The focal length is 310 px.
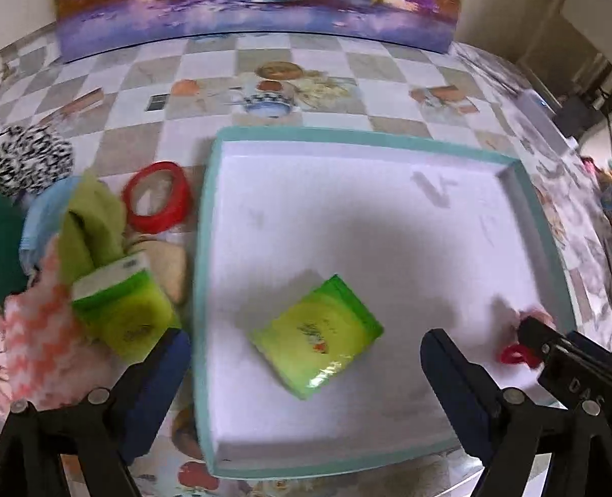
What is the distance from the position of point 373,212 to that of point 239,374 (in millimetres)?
151

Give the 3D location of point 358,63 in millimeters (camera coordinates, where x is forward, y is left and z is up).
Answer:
(324, -64, 224)

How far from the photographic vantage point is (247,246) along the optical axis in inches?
8.23

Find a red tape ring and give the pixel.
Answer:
(158, 204)

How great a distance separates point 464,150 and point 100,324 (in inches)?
12.09

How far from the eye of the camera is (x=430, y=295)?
0.693 feet

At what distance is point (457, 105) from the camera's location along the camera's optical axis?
1.048 ft

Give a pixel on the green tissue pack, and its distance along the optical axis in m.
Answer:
[318,336], 0.166 m

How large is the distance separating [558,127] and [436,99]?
0.213 m

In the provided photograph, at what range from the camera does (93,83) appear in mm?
272

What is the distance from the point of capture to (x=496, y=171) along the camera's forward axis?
10.70 inches

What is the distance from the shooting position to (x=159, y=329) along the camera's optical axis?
152mm

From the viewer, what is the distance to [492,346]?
0.200 m

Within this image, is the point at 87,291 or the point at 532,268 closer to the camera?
the point at 87,291

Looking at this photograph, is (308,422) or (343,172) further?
(343,172)

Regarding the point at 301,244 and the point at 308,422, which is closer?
the point at 308,422

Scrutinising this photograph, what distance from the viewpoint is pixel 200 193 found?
225 mm

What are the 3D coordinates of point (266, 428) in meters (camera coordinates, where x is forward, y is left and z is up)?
(0.163, 0.024, -0.108)

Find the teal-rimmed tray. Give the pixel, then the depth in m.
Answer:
(204, 284), 0.173 m

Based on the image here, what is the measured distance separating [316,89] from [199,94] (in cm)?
11.9
